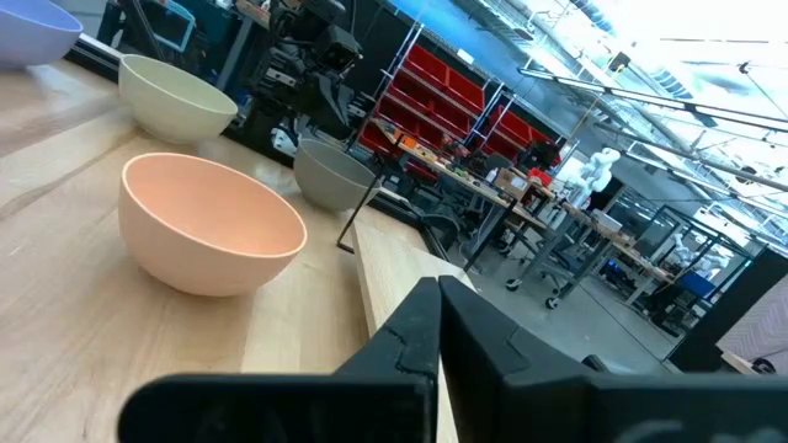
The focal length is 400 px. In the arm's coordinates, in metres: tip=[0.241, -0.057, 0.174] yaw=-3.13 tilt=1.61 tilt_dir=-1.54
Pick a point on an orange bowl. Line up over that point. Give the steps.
Orange bowl: pixel (212, 231)
Spot straight below the gripper: below the image
Offset right in the image ≈ -0.124 m
Offset up in the image ≈ 0.270 m
Image right, in the arm's axes = (cos(yaw), sin(yaw)) = (cos(-3.13), sin(-3.13)) = (-1.000, -0.012)
Image up, in the arm's axes = (-sin(yaw), cos(yaw)) = (0.012, -1.000)
Move = offset right · image right + offset up · image up = -0.124 · (-1.000, -0.012) + 0.270 · (0.012, -1.000) = (0.127, -0.269) m
New position = tip + move = (0.241, -0.057) + (0.127, -0.269) = (0.368, -0.326) m
Distance to move = √(0.127² + (-0.269)²) = 0.297 m
Lined up before the move (within 0.02 m)? 0.297 ≥ 0.02, so no
